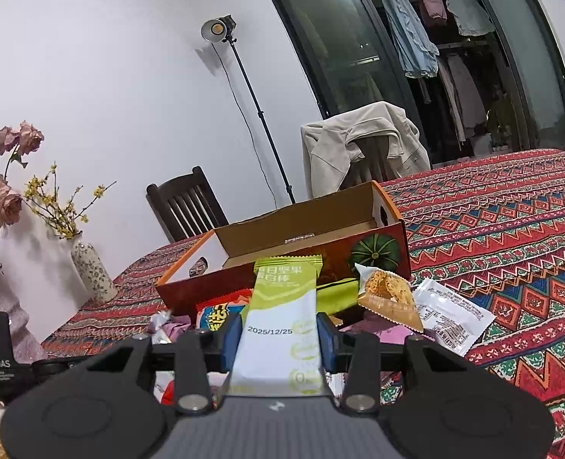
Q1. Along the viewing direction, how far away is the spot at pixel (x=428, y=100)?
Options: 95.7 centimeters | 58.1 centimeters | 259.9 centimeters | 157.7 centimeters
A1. 259.9 centimeters

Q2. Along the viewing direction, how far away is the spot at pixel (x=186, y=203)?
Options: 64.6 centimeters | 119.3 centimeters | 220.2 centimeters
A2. 119.3 centimeters

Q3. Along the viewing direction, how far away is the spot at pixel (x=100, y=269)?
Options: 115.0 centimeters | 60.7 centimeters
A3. 60.7 centimeters

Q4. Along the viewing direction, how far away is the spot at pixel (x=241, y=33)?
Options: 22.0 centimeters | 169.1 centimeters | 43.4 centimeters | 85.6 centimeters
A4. 169.1 centimeters

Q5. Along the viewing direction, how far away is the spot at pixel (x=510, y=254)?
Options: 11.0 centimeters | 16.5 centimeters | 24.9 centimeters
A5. 24.9 centimeters

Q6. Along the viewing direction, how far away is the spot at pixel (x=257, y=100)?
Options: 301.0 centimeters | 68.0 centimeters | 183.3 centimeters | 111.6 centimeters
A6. 183.3 centimeters

